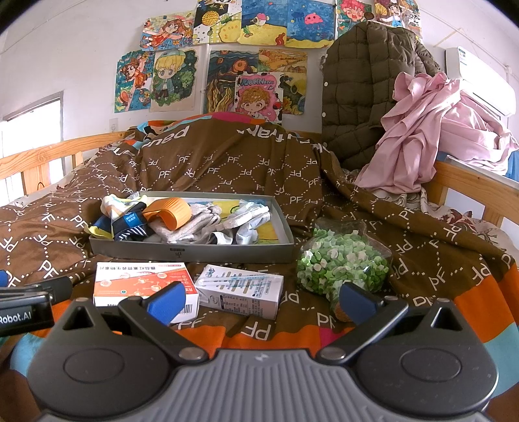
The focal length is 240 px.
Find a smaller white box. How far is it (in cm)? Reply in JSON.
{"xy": [260, 301], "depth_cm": 28.6}
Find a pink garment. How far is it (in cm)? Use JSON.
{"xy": [435, 116], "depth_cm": 45.9}
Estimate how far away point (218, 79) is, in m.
1.077
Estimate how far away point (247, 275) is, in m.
0.324
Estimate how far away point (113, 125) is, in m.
1.137
